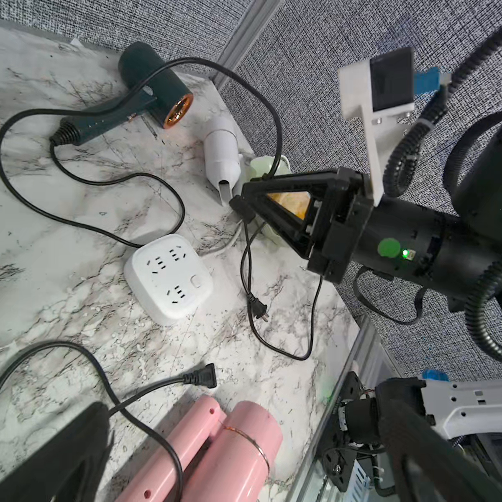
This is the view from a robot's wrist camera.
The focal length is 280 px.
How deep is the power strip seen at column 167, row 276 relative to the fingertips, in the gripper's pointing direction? 9.3 in
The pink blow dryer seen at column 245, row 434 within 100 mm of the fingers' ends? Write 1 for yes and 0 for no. 0
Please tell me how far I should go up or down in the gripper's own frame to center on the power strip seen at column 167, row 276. down: 3.5 in
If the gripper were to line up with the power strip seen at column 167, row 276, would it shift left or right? left
